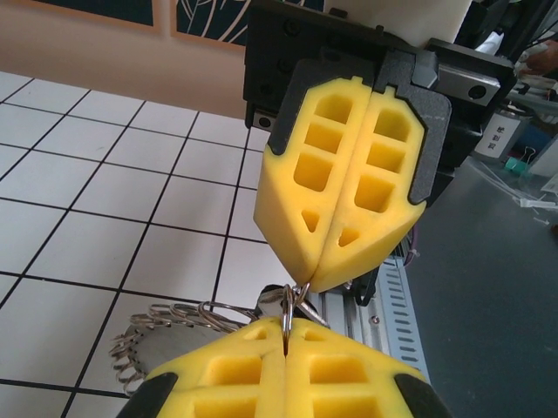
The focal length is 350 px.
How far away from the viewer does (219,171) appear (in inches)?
21.06

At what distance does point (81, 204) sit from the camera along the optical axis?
0.438m

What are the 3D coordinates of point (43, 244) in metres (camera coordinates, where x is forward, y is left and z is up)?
(0.387, 0.265, -0.038)

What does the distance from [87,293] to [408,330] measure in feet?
1.165

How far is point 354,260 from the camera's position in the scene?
0.098 m

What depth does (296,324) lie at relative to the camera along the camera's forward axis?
0.280 feet

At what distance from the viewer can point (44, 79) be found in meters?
0.681

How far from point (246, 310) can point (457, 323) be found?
10.26 inches

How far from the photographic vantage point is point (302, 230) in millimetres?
95

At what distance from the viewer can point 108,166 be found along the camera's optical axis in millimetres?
495

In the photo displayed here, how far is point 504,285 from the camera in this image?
1.553 feet

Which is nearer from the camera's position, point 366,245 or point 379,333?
point 366,245

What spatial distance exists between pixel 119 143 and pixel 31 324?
0.302 m

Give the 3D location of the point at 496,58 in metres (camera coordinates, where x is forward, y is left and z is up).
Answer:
(0.128, -0.083, 0.057)

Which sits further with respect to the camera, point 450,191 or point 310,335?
point 450,191

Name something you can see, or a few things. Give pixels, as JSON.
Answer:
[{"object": "key", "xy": [272, 300]}, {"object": "keyring", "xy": [166, 318]}]

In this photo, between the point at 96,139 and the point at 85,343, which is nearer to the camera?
the point at 85,343

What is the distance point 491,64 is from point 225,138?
50.8 centimetres
